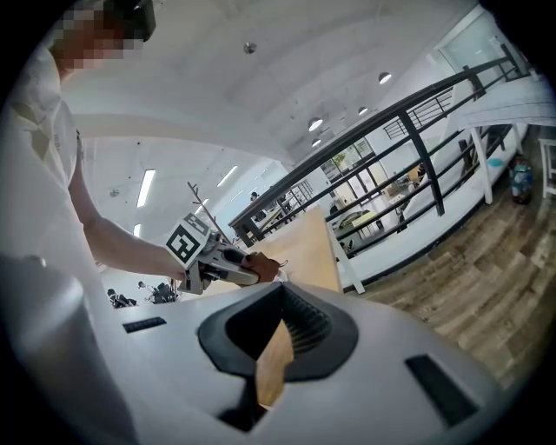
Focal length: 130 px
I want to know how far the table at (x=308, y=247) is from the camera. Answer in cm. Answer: 36.6 cm
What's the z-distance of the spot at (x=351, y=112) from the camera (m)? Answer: 4.753 m
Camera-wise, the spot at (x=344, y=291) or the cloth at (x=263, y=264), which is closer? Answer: The cloth at (x=263, y=264)
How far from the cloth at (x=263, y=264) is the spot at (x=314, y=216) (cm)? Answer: 40.2 cm
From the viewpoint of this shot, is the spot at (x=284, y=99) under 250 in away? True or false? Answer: True
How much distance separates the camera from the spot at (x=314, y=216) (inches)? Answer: 23.5 in
